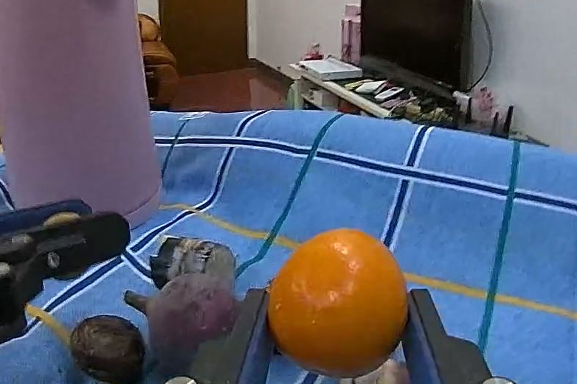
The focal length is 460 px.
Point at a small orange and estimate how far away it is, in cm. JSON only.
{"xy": [339, 295], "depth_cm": 10.1}
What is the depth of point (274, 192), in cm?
35.0
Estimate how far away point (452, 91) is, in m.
1.687
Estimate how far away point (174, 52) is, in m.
4.069
